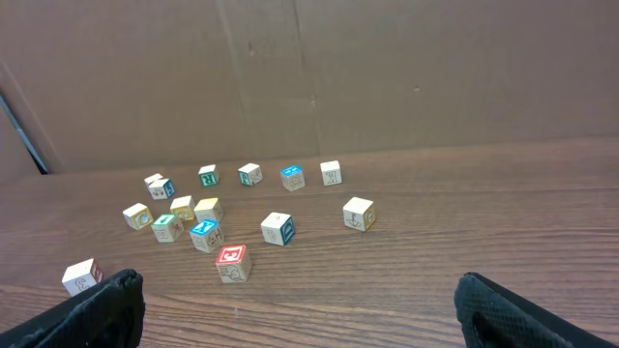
does the gripper need to shift left to line up with the pale cream cube near column 330, row 167
[1] No
[2] Yes
Answer:
[1] No
Tell me how far into the scene the teal-faced cube near column 207, row 235 sits, measured from the camera.
[1] 24 centimetres
[2] 123 centimetres
[3] 71 centimetres
[4] 41 centimetres
Answer:
[4] 41 centimetres
Lateral offset, tool tip to the teal-faced cube near column 207, row 235?
[1] 13 centimetres to the right
[2] 13 centimetres to the left
Answer:
[2] 13 centimetres to the left
Suppose you drive the end effector forward by 18 centimetres. Would you still come up short of the pale cream cube near column 330, row 167?
[1] No
[2] Yes
Answer:
[2] Yes
